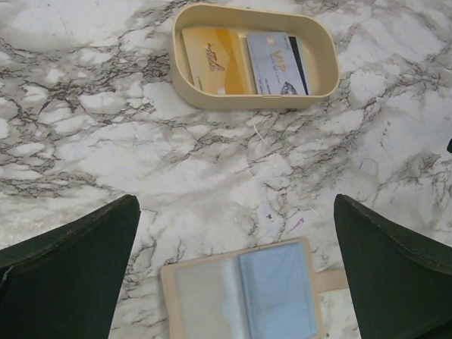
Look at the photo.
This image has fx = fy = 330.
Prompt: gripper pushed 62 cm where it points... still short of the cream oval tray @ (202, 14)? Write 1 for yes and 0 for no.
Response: 0

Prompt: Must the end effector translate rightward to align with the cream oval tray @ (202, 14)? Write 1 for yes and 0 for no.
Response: 0

